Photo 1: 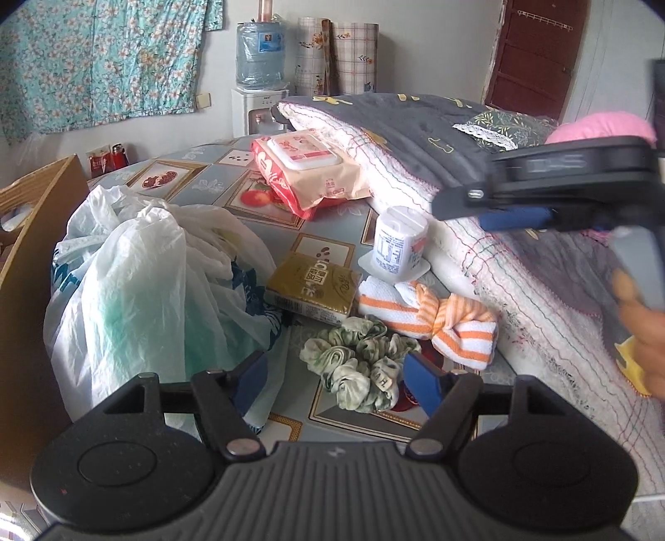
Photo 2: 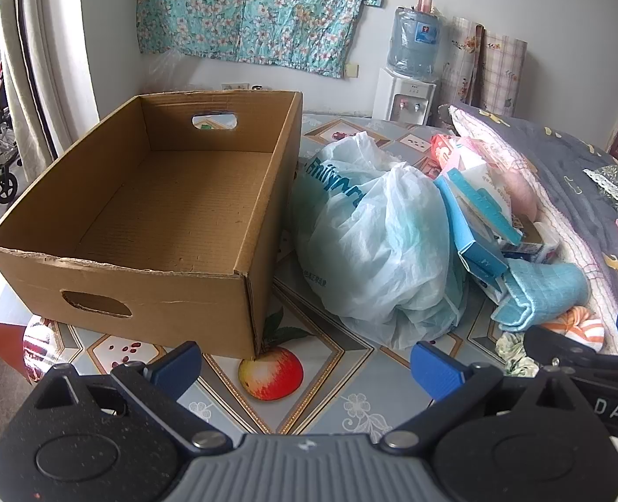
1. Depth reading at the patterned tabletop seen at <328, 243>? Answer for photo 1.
35.7cm from the camera.
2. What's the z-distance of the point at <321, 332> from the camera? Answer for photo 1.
Depth: 26.4cm.
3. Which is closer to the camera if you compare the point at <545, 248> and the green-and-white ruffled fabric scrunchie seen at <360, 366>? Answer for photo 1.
The closer one is the green-and-white ruffled fabric scrunchie seen at <360, 366>.
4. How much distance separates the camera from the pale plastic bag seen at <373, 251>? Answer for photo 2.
27.0cm, roughly.
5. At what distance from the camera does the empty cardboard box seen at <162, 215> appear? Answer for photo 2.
Looks like 41.2cm.
